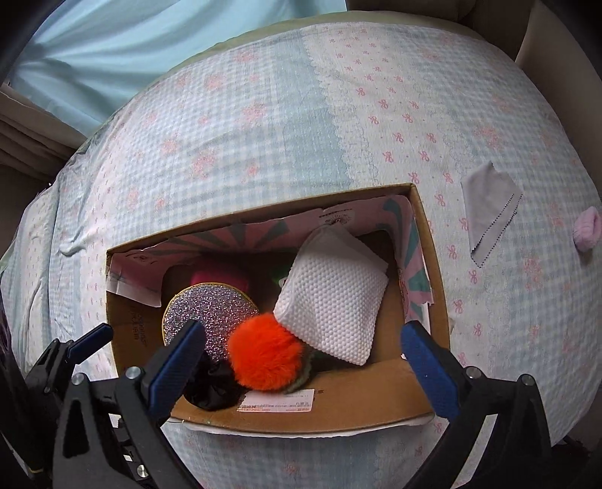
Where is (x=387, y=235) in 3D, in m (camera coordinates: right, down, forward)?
(0.089, -0.021, 0.225)

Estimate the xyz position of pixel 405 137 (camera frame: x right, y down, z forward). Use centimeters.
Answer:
(13.1, -14.9, 24.0)

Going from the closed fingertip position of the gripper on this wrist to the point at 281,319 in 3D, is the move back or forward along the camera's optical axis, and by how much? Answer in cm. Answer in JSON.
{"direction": "forward", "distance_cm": 4.9}

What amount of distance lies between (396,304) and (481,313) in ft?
0.351

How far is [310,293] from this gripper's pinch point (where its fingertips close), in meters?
0.058

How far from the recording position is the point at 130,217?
322mm

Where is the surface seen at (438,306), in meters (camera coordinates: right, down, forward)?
(0.089, 0.033, 0.129)

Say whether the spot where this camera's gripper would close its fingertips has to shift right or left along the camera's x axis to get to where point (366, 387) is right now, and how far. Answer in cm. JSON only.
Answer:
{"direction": "right", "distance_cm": 5.4}

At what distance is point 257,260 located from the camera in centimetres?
24.9

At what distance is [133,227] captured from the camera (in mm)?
315

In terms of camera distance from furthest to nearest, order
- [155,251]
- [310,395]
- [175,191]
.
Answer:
[175,191] → [155,251] → [310,395]

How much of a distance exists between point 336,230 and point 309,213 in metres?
0.043

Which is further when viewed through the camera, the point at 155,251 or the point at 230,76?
the point at 230,76

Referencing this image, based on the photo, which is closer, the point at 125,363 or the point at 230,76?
the point at 125,363

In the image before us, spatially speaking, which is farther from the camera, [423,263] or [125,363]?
[125,363]

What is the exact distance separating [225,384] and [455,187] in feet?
1.040

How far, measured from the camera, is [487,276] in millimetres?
196

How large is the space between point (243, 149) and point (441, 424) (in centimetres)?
43.4

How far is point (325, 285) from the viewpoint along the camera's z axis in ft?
0.624

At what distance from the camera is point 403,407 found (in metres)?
0.127

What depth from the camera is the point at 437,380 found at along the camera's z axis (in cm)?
6.8

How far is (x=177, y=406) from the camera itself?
16.3cm

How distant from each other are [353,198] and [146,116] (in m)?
0.530

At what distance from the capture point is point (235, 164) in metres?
0.285

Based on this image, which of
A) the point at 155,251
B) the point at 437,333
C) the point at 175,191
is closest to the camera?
the point at 437,333

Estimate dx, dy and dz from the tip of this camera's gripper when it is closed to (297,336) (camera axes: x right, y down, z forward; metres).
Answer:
(-0.005, 0.030, 0.053)

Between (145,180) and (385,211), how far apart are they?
0.388m
